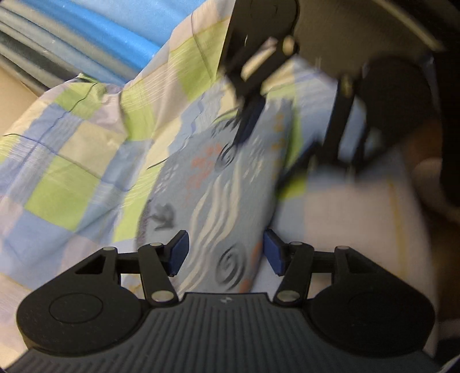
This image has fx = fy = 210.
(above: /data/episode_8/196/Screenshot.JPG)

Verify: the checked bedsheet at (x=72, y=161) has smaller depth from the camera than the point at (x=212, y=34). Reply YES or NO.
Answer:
NO
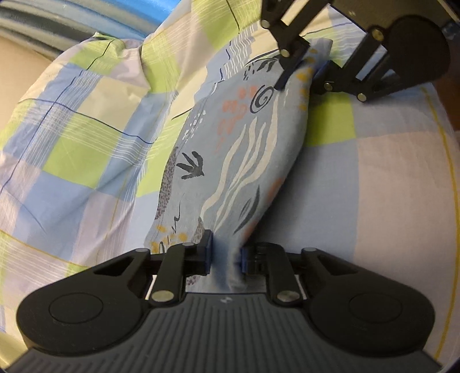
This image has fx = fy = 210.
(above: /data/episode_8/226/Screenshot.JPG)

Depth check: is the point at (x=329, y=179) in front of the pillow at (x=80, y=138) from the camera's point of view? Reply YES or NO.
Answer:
YES
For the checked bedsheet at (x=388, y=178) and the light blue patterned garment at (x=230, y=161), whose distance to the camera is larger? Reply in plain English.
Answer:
The light blue patterned garment is deeper.
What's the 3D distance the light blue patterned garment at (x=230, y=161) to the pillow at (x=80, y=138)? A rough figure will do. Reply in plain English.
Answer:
About 0.44 m apart.
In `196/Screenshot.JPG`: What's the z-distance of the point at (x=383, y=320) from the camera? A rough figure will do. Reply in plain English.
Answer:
0.04 m from the camera.
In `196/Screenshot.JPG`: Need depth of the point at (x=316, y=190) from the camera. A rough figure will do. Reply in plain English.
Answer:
Estimated at 0.15 m.
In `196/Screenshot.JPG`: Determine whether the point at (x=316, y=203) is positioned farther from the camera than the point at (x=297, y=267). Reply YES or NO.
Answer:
YES
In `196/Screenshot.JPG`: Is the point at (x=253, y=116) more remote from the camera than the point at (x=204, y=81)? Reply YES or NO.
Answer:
NO
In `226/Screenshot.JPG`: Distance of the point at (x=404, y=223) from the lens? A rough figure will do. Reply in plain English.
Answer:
It's about 0.08 m away.
